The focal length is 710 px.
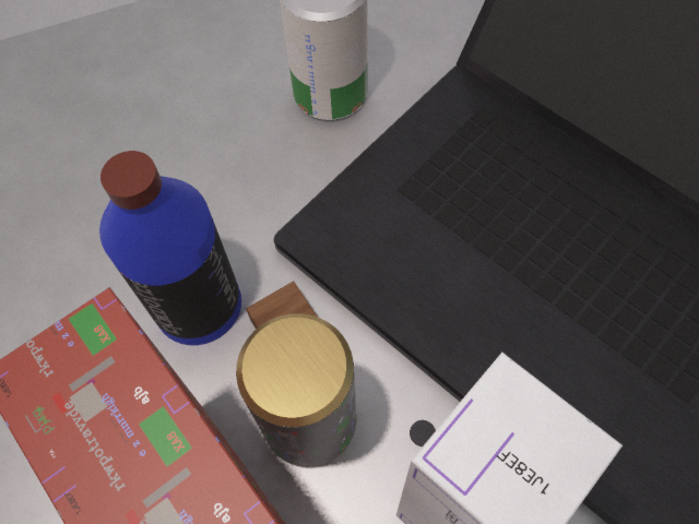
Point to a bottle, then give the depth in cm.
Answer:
[168,250], 41.6 cm

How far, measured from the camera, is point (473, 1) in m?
0.683

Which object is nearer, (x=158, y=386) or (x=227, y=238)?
(x=158, y=386)

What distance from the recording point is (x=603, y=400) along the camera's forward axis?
19.51 inches

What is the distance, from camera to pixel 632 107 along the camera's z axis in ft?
1.830

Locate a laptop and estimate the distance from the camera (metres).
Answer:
(543, 229), 0.555 metres

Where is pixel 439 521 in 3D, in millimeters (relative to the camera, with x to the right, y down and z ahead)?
(47, 134, 370)

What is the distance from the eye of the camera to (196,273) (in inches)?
17.45

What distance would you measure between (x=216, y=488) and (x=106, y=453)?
0.160ft

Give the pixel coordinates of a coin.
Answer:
(422,432)

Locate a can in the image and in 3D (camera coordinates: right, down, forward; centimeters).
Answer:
[299, 388], at (-2.7, 6.9, 39.1)

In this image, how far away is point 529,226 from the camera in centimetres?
55.7

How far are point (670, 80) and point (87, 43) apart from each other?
0.508 meters

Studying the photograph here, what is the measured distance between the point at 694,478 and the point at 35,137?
58.0 centimetres

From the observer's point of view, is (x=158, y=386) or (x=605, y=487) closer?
(x=158, y=386)

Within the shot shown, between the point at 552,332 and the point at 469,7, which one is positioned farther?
the point at 469,7

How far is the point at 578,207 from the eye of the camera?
564mm

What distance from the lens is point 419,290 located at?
1.757 ft

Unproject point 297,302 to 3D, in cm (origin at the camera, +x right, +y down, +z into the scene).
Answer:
(-3.8, 3.0, 52.0)

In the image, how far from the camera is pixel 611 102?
566 millimetres

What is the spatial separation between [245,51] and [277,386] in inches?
14.99
